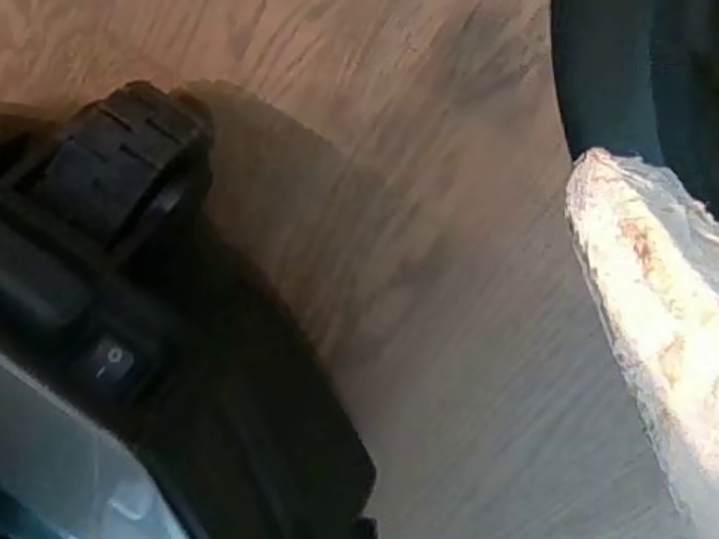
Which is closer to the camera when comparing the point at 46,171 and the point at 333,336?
the point at 46,171

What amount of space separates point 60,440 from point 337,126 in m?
0.26

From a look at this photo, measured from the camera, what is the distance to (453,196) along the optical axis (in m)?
0.58

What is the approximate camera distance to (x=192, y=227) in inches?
24.63

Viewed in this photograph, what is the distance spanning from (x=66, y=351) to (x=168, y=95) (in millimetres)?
247

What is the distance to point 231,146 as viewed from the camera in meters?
0.61

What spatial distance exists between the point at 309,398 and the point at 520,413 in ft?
0.46

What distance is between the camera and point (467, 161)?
0.56 meters

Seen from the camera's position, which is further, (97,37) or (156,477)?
(97,37)

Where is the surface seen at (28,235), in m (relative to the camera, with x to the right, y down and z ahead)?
(-0.161, -0.016, 0.448)

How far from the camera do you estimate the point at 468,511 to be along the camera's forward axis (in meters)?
0.71

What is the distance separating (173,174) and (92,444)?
0.609ft

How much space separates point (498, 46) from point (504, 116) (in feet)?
0.13

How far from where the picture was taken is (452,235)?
0.59 m

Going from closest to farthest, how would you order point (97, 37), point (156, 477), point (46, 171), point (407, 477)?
point (156, 477) < point (46, 171) < point (97, 37) < point (407, 477)

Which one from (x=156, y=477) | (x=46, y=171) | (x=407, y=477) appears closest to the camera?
(x=156, y=477)

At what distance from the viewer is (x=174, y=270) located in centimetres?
56.4

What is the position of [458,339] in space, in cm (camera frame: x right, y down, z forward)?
(5.7, 4.4, 63.4)

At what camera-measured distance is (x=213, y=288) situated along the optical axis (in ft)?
1.94

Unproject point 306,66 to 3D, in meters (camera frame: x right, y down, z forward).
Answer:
(-0.033, -0.118, 0.564)

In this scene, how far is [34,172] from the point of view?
50.1 centimetres

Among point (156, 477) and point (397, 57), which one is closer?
point (156, 477)

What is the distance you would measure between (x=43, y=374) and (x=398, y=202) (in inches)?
10.39
